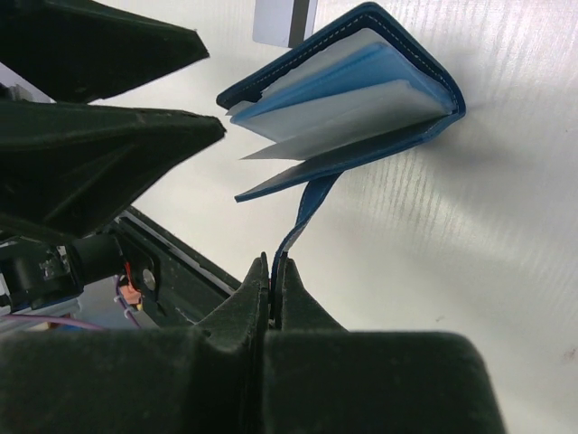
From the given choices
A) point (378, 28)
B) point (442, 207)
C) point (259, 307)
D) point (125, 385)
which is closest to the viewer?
point (125, 385)

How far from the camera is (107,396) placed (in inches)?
1.19

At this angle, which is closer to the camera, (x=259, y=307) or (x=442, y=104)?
(x=259, y=307)

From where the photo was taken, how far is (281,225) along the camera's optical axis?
0.280m

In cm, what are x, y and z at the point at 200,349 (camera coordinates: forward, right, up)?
(3.8, -1.0, -1.4)

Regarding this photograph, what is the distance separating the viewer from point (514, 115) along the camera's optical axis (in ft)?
0.526

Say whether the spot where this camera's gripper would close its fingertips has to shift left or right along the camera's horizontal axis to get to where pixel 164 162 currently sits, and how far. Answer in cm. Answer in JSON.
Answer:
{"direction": "left", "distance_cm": 5.0}

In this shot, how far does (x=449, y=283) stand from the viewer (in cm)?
20.0

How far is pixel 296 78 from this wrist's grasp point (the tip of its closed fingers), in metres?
0.082

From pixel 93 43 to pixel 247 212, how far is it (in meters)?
0.177

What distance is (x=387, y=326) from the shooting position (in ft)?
0.774

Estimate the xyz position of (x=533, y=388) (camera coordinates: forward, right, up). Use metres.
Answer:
(0.183, 0.127, -0.089)

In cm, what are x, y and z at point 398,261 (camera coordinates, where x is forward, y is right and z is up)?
(21.9, 6.6, -2.6)

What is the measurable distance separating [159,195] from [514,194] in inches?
13.63

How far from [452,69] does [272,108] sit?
0.091 metres

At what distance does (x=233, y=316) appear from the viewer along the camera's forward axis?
86 mm

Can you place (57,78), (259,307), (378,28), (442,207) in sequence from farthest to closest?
(442,207) → (57,78) → (378,28) → (259,307)

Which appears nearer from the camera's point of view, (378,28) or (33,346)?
(33,346)

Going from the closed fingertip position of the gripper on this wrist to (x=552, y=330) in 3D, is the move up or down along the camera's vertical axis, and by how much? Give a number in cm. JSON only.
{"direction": "down", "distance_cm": 3.5}

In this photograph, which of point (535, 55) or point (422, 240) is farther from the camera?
point (422, 240)

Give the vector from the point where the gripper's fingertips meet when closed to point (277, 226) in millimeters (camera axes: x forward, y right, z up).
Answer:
(135, -5, 14)

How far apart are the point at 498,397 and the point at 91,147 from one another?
0.238 meters

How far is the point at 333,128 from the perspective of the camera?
0.521 feet

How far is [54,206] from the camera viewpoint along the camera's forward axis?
138mm

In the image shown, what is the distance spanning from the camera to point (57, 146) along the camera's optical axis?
0.400 ft

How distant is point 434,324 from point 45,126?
0.703 feet

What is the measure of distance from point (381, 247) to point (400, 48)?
0.119m
